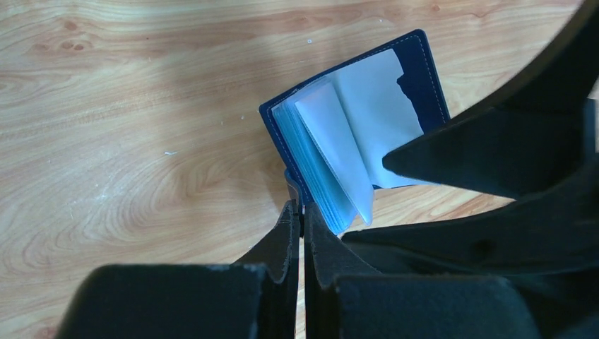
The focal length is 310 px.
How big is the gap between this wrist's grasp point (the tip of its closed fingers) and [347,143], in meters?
0.063

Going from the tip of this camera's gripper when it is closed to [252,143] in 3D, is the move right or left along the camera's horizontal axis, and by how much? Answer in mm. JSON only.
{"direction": "left", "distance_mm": 36}

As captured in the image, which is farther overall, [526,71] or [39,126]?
[39,126]

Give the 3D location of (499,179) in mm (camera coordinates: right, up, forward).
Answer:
(98, -4, 154)

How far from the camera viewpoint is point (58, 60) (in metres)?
0.164

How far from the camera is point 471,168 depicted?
0.512 feet

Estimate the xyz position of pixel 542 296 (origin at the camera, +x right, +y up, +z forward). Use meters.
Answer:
(0.062, -0.032, 0.078)

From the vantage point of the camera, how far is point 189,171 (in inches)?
7.86

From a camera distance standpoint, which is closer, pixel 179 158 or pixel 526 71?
pixel 526 71

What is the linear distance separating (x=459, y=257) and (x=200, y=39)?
188 mm

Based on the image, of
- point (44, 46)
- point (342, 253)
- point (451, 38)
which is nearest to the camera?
point (342, 253)

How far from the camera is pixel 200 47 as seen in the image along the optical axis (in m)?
0.194

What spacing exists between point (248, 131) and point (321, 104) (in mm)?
58

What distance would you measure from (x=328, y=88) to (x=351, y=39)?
0.075 m

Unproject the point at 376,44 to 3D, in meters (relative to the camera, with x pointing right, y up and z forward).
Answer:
(0.058, 0.105, 0.249)

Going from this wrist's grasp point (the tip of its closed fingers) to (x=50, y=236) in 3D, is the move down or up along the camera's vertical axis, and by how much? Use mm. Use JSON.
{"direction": "down", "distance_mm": 19}

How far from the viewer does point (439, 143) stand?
0.503 ft

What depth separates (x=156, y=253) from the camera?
0.197m

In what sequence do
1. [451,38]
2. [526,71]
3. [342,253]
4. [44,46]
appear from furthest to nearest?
[451,38] → [44,46] → [526,71] → [342,253]

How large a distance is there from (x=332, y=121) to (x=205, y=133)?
0.084 m

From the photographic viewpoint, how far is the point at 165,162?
0.193 meters

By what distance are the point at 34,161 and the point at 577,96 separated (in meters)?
0.256

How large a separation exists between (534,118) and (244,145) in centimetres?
16.3

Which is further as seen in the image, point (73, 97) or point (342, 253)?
point (73, 97)

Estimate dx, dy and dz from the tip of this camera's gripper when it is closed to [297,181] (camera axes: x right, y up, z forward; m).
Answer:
(-0.003, 0.012, 0.040)

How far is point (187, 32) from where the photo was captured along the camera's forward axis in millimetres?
190

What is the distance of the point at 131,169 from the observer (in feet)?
0.607
